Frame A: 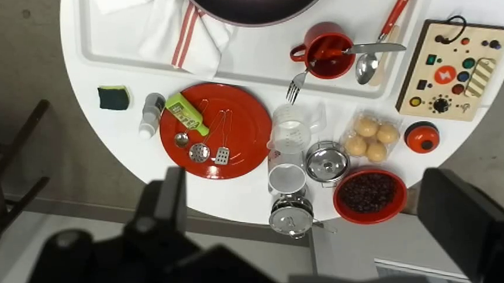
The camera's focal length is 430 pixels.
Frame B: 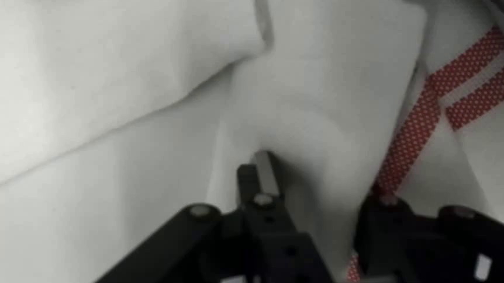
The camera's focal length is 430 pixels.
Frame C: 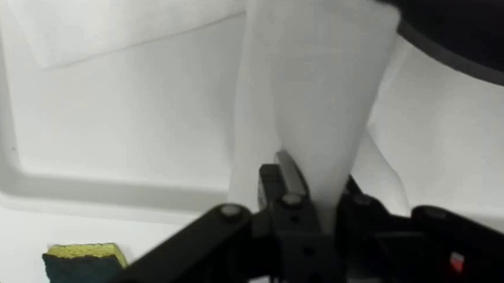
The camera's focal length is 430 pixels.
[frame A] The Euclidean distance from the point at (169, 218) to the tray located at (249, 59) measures 0.78 meters.
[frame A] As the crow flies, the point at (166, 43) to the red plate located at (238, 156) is 0.30 meters.
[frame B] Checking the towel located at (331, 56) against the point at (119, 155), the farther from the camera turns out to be the point at (119, 155).
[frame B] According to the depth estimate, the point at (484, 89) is 0.15 meters from the camera.
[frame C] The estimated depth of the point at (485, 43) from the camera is 0.23 meters.
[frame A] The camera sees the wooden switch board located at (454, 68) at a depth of 0.85 meters.
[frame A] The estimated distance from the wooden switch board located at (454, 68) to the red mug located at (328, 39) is 0.26 meters.
